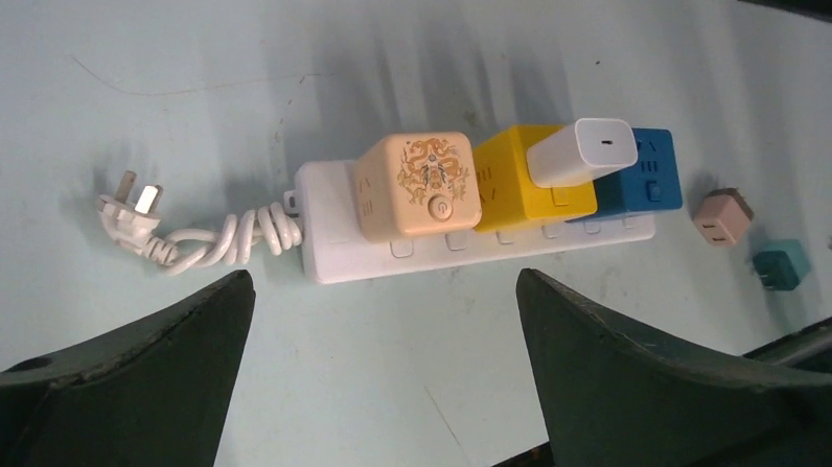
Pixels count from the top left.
(1) Is the pixel column number of the white plug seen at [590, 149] higher than that of the image's centre column?
Solution: yes
(2) If an outpainting tool extended the scene outward past the white plug, away from the white power strip, which border would grow, left or right?
Solution: right
(3) After rotating the image 180 degrees, would the white plug be shown lower than the white power strip?
Solution: yes
(4) If a gradient fades the image to black at its top edge, which of the white power strip or the white plug would be dimmed more?
Solution: the white plug
